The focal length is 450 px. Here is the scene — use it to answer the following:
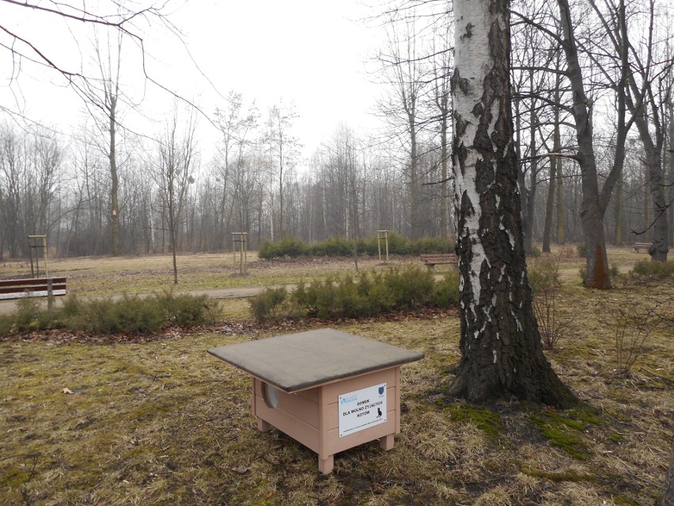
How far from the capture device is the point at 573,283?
11.1 m

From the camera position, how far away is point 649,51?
1083cm

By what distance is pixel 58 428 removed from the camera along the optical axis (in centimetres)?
336

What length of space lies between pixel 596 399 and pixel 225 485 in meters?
3.03

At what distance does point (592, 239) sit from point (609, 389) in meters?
7.04

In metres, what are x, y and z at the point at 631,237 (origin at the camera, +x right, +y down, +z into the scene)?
(26.00, -1.40, 39.78)

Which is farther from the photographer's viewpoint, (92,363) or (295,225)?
(295,225)

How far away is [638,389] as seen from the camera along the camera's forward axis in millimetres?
3979

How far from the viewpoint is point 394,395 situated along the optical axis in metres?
2.98

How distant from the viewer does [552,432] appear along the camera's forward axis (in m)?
3.10

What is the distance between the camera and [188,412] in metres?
3.66

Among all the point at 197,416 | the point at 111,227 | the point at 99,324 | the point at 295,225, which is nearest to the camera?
the point at 197,416

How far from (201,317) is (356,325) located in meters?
2.53

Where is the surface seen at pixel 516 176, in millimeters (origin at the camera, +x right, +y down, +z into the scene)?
(1426, -602, 3572)

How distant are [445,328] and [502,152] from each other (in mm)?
3868

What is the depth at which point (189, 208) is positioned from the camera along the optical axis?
46.8 metres

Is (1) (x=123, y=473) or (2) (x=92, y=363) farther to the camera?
(2) (x=92, y=363)

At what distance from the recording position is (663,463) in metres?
2.73

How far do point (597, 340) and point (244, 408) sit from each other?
14.6 feet

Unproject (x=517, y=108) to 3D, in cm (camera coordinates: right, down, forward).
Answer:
(376, -301, 937)

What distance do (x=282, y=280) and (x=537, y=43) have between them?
9879 millimetres

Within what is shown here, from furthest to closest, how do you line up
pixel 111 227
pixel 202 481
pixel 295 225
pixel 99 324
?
pixel 295 225
pixel 111 227
pixel 99 324
pixel 202 481

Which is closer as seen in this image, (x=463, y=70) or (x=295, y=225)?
(x=463, y=70)
